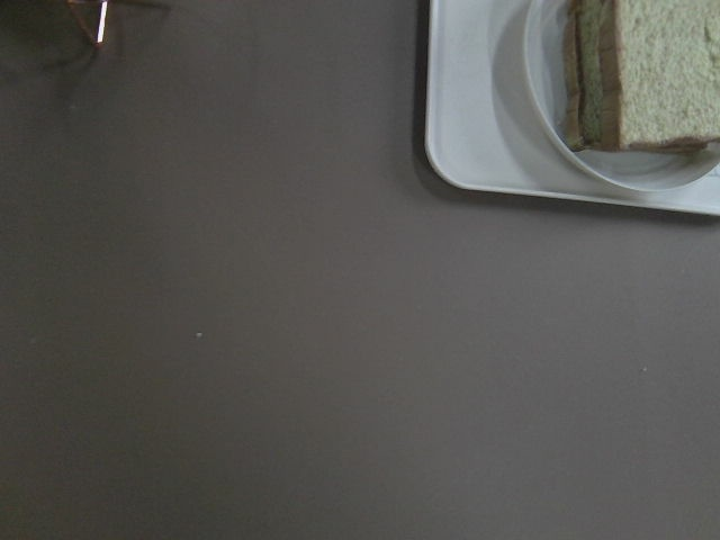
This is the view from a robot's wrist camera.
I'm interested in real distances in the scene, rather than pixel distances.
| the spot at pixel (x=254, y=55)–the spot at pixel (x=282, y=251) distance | 137 mm |
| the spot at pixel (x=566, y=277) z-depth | 402 mm |
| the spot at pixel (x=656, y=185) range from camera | 408 mm |
